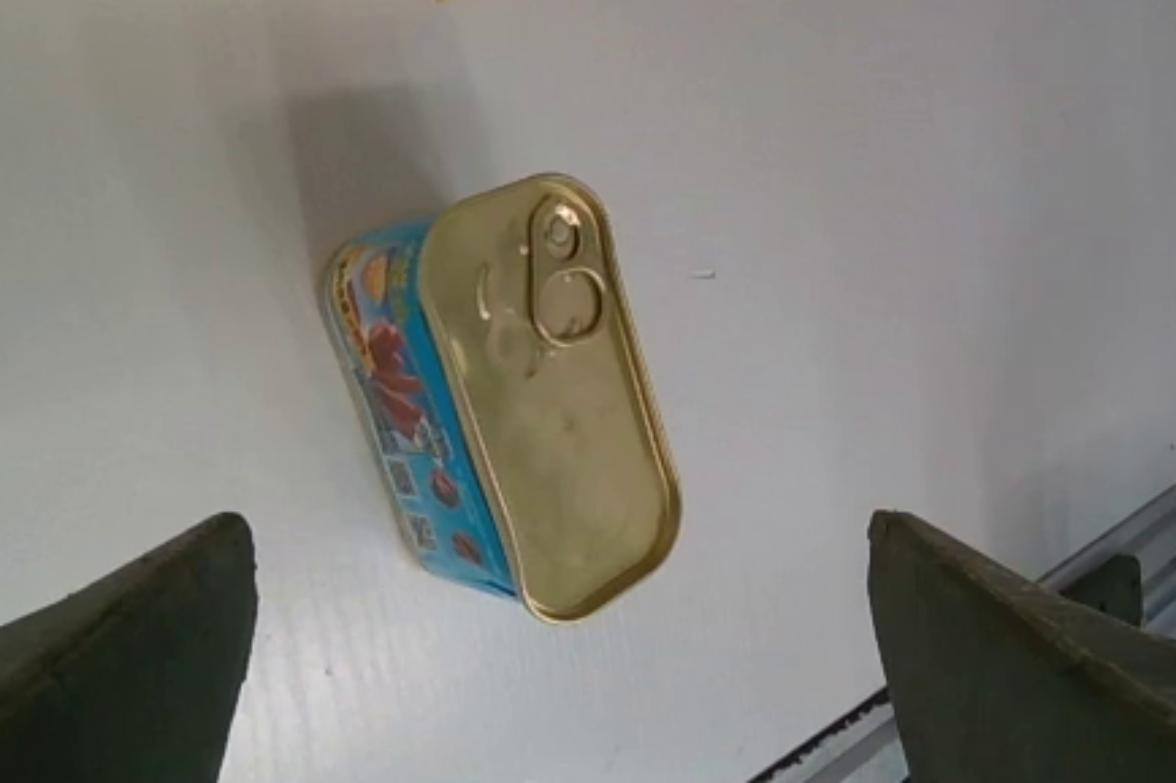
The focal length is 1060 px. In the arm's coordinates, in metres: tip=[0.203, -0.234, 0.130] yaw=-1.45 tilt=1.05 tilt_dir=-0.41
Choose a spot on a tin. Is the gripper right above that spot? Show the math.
Tin: pixel (478, 321)
Going straight down, the gripper lands at: (212, 486)
Offset right in the picture ≈ 0.040 m
Offset up in the picture ≈ 0.036 m
Picture right, in the arm's axes = (cos(yaw), sin(yaw)) = (cos(-1.45), sin(-1.45)) = (0.121, -0.993)
Picture up, in the arm's axes = (-sin(yaw), cos(yaw)) = (0.993, 0.121)
Move = offset right * picture right + offset up * picture up = 0.040 * (0.121, -0.993) + 0.036 * (0.993, 0.121) = (0.041, -0.035) m
Target = tip + move = (0.203, -0.234) + (0.041, -0.035) = (0.244, -0.269) m
Length of the move = sqrt(0.041^2 + (-0.035)^2) = 0.054 m
Lined up (within 0.02 m)? 0.054 >= 0.02, so no
